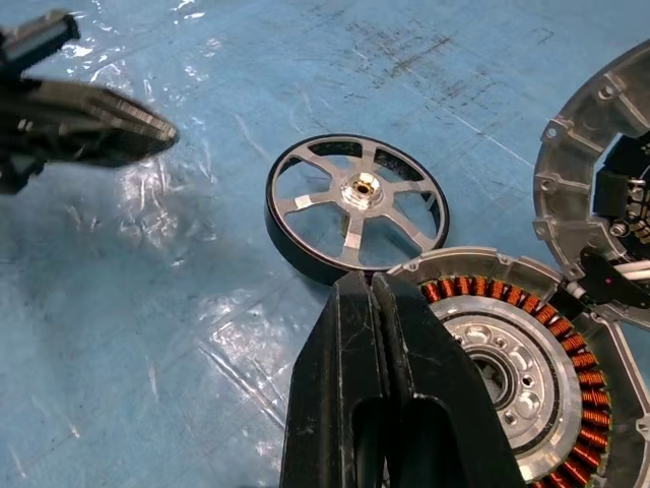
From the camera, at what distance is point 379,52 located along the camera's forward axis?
0.281 m

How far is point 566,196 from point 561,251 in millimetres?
21

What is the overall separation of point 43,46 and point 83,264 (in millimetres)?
105

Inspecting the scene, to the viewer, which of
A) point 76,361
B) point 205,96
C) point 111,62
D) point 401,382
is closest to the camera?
point 401,382

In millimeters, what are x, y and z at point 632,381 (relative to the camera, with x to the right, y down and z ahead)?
(97, 42, 123)

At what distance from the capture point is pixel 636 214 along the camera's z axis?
0.117 meters

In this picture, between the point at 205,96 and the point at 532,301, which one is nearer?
the point at 532,301

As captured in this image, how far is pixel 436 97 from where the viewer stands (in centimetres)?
24.8

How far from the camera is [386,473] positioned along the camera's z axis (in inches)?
2.60

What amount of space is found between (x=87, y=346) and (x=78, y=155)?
9.2 cm

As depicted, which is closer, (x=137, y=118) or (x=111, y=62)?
(x=137, y=118)

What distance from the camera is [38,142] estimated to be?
0.479 feet

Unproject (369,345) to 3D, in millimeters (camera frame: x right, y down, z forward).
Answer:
(8, 17, 69)

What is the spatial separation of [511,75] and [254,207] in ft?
0.597

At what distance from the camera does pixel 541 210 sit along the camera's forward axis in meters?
0.135

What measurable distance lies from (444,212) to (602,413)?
0.315ft

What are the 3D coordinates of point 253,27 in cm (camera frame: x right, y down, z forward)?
(-5.5, -17.8, 32.3)

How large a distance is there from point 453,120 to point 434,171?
0.043 meters

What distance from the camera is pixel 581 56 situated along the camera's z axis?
0.823 feet

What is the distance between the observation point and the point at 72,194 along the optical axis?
0.788 feet

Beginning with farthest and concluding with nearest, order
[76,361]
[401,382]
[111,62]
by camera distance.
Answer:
[111,62]
[76,361]
[401,382]

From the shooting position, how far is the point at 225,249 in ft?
0.678

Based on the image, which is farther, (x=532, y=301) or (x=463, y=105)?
(x=463, y=105)
